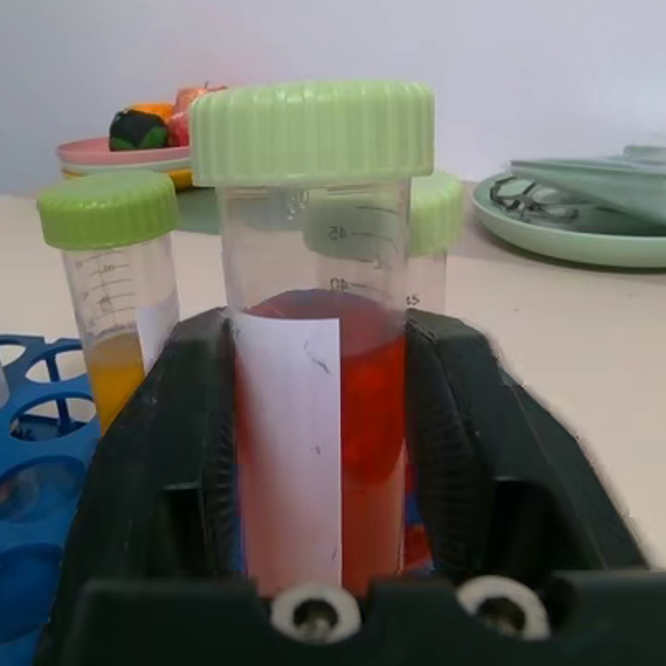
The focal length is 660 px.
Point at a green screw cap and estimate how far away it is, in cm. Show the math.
Pixel: (106, 209)
Opposite edges: (42, 221), (174, 199)
Size in pixels = sqrt((174 - 42)**2 + (221 - 199)**2) = 134 px
Actual size ~ 3.2 cm
Distance = focal length * actual size / size in pixels = 660 * 3.2 / 134 = 15.8 cm
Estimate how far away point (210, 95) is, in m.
0.080
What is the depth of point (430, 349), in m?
0.085
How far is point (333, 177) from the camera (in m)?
0.078
